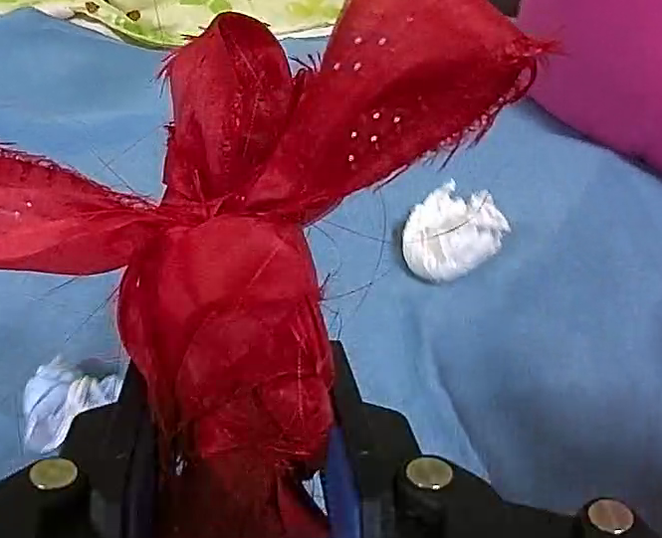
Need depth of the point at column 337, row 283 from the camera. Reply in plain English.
Its depth is about 15.1 in.

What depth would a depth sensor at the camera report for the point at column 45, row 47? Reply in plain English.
Estimated at 22.2 in.

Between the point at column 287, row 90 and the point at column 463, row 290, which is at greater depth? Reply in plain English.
I'd go with the point at column 463, row 290.

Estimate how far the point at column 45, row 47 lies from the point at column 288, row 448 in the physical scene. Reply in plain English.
Roughly 24.1 in.

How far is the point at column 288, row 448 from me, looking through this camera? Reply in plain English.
The camera is 3.7 in from the point at column 288, row 448.

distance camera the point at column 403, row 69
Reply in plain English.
I'd say 3.3 in.

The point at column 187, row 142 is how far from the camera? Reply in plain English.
4.4 in from the camera.

